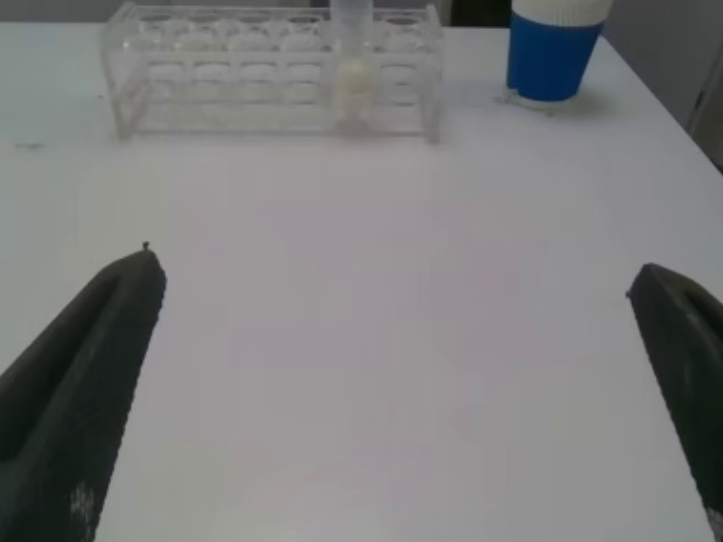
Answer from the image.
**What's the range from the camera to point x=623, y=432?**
26.9 cm

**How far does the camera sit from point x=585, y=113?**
50.8 cm

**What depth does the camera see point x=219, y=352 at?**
29.7 cm

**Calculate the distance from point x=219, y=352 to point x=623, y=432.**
18.8 cm

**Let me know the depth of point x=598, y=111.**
51.2 cm

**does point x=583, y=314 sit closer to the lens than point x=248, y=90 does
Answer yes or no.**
Yes

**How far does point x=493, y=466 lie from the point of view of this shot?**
25.3 cm

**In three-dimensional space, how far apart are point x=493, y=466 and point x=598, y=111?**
36.1 cm

